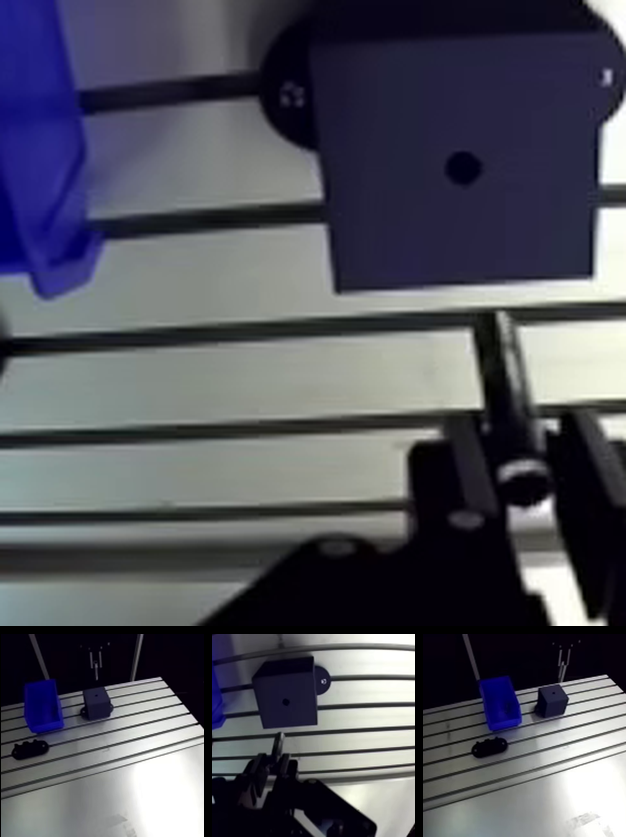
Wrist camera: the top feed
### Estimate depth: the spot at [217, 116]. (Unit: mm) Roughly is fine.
326

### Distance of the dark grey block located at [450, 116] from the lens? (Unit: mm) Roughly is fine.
246

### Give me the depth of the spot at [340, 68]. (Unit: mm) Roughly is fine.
239

